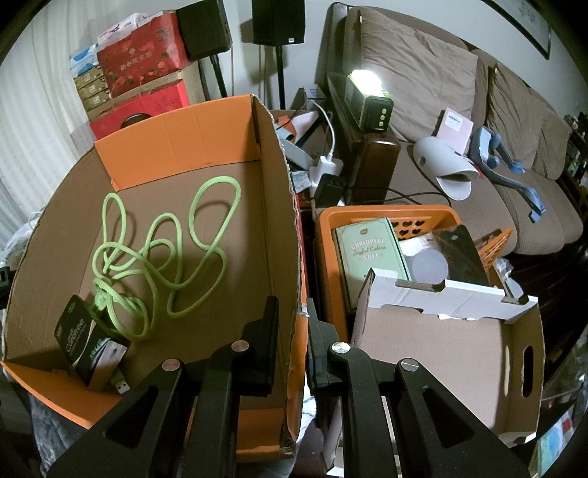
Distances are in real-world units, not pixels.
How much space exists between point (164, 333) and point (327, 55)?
3.552 feet

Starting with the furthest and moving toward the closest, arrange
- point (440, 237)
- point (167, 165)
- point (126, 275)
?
1. point (440, 237)
2. point (167, 165)
3. point (126, 275)

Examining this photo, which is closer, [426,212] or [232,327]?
[232,327]

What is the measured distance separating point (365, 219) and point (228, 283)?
0.718ft

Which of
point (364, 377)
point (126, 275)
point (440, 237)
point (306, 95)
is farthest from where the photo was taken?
point (306, 95)

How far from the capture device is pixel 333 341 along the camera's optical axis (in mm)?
81

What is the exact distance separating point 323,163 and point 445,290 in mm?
348

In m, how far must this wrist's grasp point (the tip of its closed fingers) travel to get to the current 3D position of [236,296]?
0.066

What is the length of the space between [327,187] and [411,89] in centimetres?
54.2

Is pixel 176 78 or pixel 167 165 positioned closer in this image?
pixel 167 165

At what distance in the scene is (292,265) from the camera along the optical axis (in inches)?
4.06

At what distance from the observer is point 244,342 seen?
7.8 cm

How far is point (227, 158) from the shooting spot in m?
0.275

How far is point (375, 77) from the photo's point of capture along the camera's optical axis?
13.82 inches

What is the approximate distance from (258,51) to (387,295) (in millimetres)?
1049

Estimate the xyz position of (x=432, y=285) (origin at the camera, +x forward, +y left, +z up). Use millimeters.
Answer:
(191, -144, -41)

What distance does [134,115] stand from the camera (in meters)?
0.459

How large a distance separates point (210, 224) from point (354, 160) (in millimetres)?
306

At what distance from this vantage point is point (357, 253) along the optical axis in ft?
0.920

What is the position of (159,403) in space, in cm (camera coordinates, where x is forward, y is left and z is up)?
(4.6, 3.8, -4.6)

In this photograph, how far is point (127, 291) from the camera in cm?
17.9

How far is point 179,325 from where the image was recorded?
0.539 ft

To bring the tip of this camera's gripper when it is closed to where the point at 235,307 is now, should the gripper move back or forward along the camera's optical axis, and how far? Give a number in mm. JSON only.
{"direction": "forward", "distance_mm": 44}

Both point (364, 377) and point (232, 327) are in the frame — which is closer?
point (364, 377)

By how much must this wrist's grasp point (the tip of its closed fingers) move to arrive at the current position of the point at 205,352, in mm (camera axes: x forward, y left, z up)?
(23, 66, -47)

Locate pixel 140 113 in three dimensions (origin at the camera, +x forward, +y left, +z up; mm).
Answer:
(464, 424, 374)

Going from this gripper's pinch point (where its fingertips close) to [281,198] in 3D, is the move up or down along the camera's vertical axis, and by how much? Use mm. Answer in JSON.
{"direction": "up", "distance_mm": 65}
